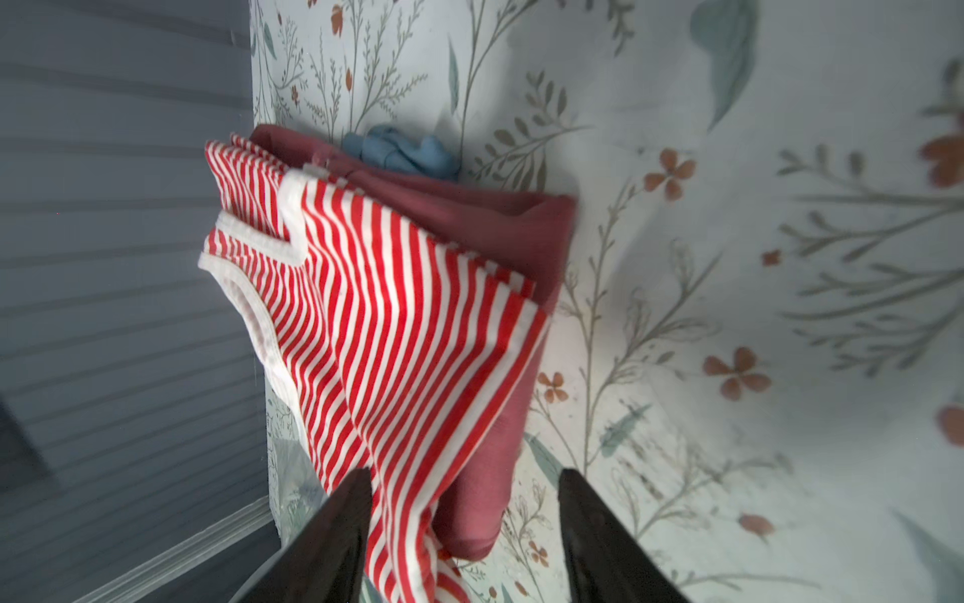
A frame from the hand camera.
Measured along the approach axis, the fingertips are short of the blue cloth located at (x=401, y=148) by 9.7 centimeters.
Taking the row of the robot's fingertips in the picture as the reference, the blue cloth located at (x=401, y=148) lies above it.
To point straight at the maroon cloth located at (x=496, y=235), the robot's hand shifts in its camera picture up.
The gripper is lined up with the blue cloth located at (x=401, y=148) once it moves 3.0 centimeters to the left and 7.5 centimeters up.
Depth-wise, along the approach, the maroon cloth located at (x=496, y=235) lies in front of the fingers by 4.7 centimeters.
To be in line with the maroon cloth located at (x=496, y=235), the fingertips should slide 0.9 centimeters to the right.
